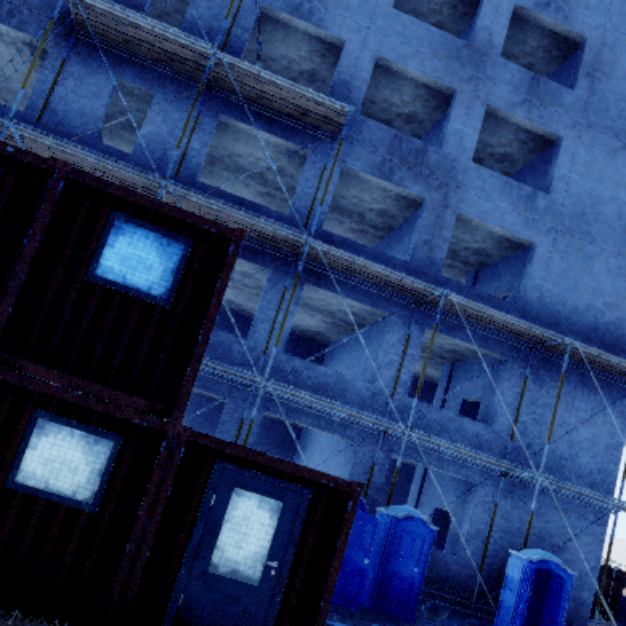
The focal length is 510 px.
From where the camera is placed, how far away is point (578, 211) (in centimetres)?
1881

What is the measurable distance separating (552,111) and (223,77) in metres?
11.3

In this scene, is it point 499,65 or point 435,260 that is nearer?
point 435,260

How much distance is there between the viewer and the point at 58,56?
14.8m

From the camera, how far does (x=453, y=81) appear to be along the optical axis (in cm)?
1844

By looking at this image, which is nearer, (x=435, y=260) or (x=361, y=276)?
(x=361, y=276)

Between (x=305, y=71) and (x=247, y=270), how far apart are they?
8021 mm

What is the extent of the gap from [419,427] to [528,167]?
38.4ft

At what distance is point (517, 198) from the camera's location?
59.8 ft

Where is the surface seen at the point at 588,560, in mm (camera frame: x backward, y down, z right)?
(-16243, 7735, 8355)

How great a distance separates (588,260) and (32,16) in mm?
18702

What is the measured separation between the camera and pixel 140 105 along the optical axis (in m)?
17.3

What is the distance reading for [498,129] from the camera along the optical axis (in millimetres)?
20358

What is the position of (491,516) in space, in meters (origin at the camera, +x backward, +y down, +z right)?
(-15.45, 6.12, 5.22)

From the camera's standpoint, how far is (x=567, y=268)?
18214 mm

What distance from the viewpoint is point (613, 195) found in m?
19.3

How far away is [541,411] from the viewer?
16.9m

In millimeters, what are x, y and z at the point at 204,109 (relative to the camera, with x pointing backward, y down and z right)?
(-15718, -5936, -3331)

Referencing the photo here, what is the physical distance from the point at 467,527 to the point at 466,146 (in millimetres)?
11988

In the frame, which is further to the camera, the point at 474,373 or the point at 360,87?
the point at 474,373

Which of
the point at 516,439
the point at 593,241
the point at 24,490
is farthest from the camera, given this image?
the point at 593,241

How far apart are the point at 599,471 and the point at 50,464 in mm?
16919

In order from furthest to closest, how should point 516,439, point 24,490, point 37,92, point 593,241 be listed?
point 593,241 → point 516,439 → point 37,92 → point 24,490
